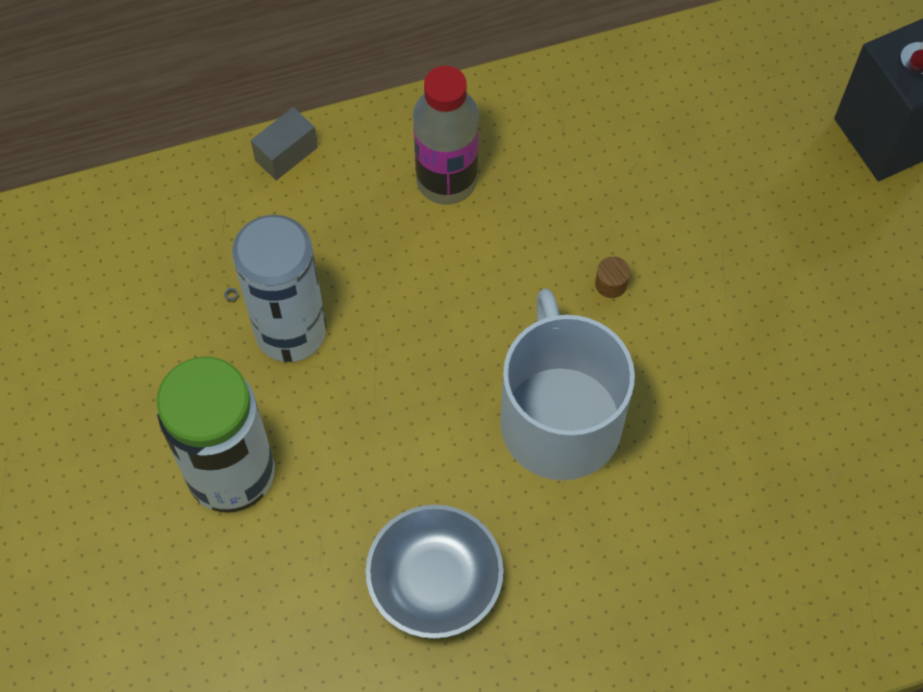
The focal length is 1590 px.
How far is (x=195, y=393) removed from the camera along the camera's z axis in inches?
39.53

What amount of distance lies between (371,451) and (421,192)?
0.21 m

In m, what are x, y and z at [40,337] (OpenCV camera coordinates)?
(-0.311, -0.006, 1.175)

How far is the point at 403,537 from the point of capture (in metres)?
1.10

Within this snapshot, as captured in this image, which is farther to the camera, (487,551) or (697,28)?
(697,28)

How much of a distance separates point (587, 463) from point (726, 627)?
0.14m

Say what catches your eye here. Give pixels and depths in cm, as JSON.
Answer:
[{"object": "bowl", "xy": [434, 571], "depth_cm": 109.7}, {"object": "mug", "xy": [564, 393], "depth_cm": 115.2}]

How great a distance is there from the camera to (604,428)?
1.05m

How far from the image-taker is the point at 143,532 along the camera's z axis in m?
1.11

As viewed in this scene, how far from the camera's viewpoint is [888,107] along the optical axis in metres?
1.17

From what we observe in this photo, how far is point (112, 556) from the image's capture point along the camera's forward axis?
1.10 meters

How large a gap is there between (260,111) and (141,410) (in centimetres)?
117.8

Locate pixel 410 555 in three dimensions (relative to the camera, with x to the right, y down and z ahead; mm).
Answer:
(-36, 145, 1102)

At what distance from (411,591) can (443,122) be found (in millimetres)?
330

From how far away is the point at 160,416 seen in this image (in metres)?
1.00

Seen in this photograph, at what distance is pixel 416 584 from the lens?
1.09m

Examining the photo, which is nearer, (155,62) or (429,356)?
(429,356)
